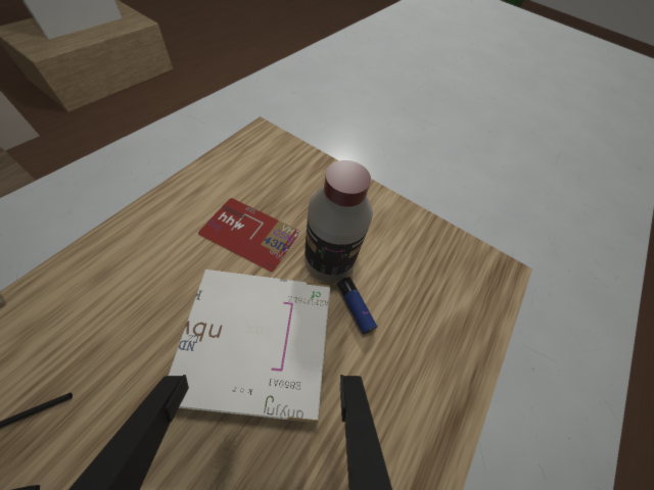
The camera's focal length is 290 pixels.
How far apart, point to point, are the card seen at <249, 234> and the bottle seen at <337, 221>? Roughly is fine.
about 12 centimetres
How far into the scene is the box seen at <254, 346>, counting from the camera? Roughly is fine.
about 20 centimetres
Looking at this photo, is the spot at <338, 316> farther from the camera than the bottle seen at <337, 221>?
yep
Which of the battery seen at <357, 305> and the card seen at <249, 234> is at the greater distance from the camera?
the card
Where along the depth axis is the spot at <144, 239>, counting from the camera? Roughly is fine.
about 27 centimetres
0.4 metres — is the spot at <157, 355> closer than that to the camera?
yep
